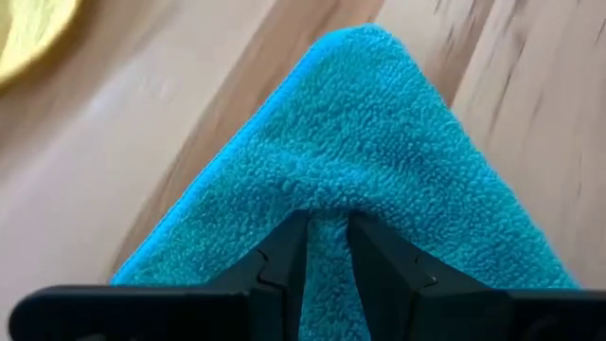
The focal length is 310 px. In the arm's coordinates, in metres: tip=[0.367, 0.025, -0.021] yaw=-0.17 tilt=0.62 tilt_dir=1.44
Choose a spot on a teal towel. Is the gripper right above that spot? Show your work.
Teal towel: pixel (360, 180)
Spot straight below the gripper: (333, 226)
Offset right in the picture ≈ 0.009 m
Offset up in the picture ≈ 0.015 m
Picture right, in the arm's axes = (cos(yaw), sin(yaw)) = (cos(-0.17), sin(-0.17)) = (0.986, -0.169)
Picture up, in the arm's axes = (-sin(yaw), cos(yaw)) = (0.169, 0.986)
Move = offset right × picture right + offset up × picture up = 0.009 × (0.986, -0.169) + 0.015 × (0.169, 0.986) = (0.011, 0.013) m
Goal = tip + move = (0.367, 0.025) + (0.011, 0.013) = (0.378, 0.038) m
Length of the move = √(0.011² + 0.013²) = 0.017 m
Lined up (within 0.02 m)? 0.017 < 0.02, so yes
